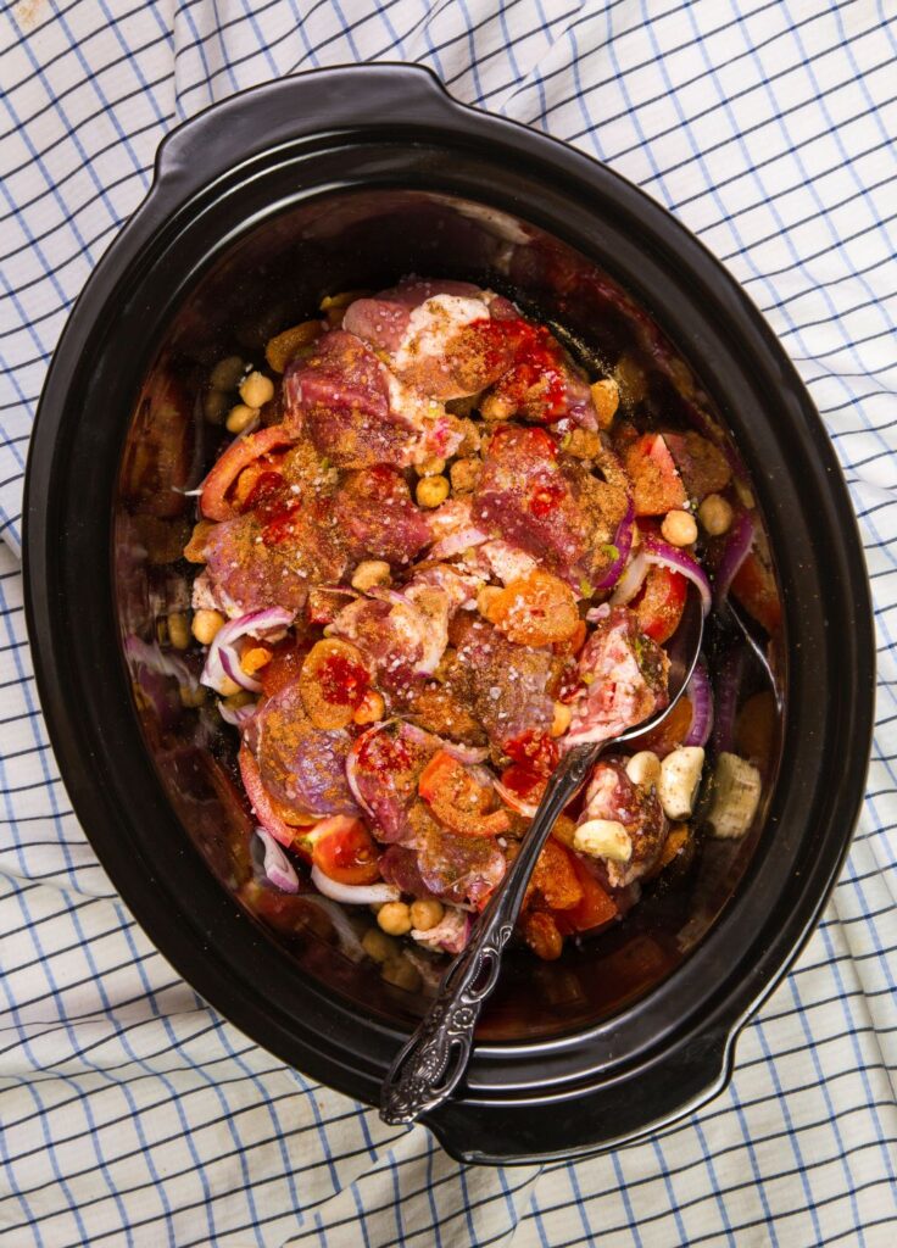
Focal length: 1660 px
Relative to the camera, the tomato slice located at (233, 469) sits at a depth of 22.5 inches.
Looking at point (49, 950) and the black ceramic slow cooker insert located at (168, 762), what sits nearer the lens is the black ceramic slow cooker insert located at (168, 762).
The dried apricot located at (535, 611) appears at a camera distance of 21.8 inches.
Looking at the metal spoon located at (496, 923) and point (45, 898), the camera sits closer to the metal spoon located at (496, 923).
The slow cooker handle located at (300, 116) is at a depth of 20.2 inches.
The depth of point (4, 401) is 24.8 inches.
The estimated depth of point (333, 717) from the camera is 21.9 inches.
